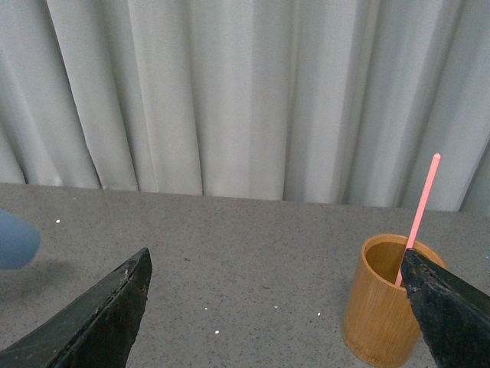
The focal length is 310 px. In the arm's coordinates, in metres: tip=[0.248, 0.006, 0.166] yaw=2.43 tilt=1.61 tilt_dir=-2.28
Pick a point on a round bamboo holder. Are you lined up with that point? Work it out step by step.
Round bamboo holder: pixel (387, 303)
Spot straight below the gripper: below the picture
Gap right in the picture ≈ 0.121 m
Gap up in the picture ≈ 0.127 m
Picture right, in the arm's axes = (cos(yaw), sin(yaw)) = (cos(2.43), sin(2.43)) = (-0.757, 0.653)
Picture up, in the arm's axes = (-sin(yaw), cos(yaw)) = (-0.653, -0.757)
Move = gap right × picture right + gap up × picture up = 0.121 × (-0.757, 0.653) + 0.127 × (-0.653, -0.757) = (-0.175, -0.017) m
Goal = tip + move = (0.248, 0.006) + (-0.175, -0.017) = (0.073, -0.011) m
Distance to move = √((-0.175)² + (-0.017)²) = 0.176 m
Lined up (within 0.02 m)? 0.176 ≥ 0.02, so no
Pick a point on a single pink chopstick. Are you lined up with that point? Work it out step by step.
Single pink chopstick: pixel (421, 209)
Spot straight below the gripper: below the picture
Gap right in the picture ≈ 0.174 m
Gap up in the picture ≈ 0.195 m
Picture right, in the arm's axes = (cos(yaw), sin(yaw)) = (cos(2.43), sin(2.43)) = (-0.757, 0.653)
Picture up, in the arm's axes = (-sin(yaw), cos(yaw)) = (-0.653, -0.757)
Move = gap right × picture right + gap up × picture up = 0.174 × (-0.757, 0.653) + 0.195 × (-0.653, -0.757) = (-0.259, -0.034) m
Goal = tip + move = (0.248, 0.006) + (-0.259, -0.034) = (-0.011, -0.028) m
Distance to move = √((-0.259)² + (-0.034)²) = 0.261 m
Lined up (within 0.02 m)? 0.261 ≥ 0.02, so no
